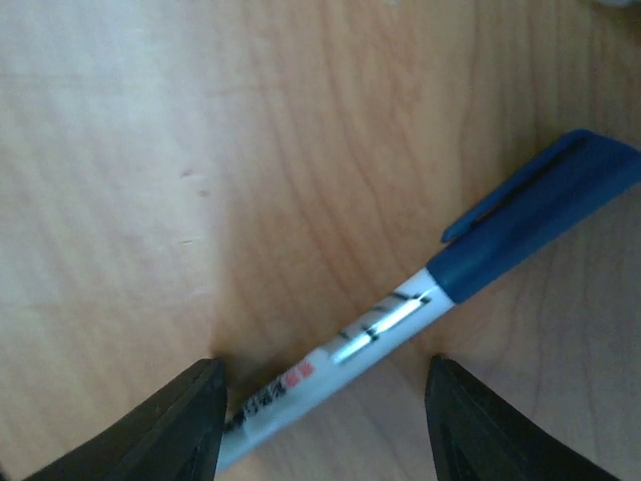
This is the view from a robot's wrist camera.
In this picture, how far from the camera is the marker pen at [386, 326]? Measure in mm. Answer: ~81 mm
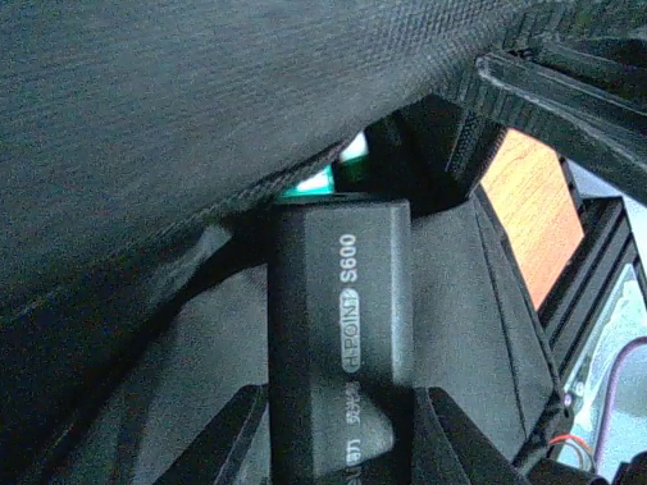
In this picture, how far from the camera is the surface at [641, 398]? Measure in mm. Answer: ~511 mm
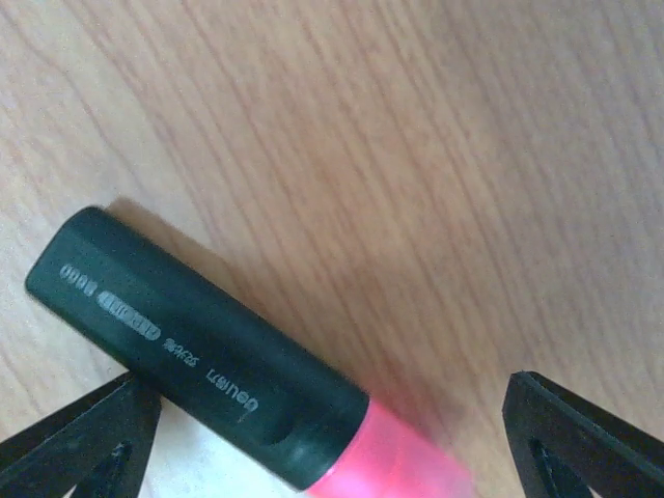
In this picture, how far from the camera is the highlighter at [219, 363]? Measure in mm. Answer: ~83 mm
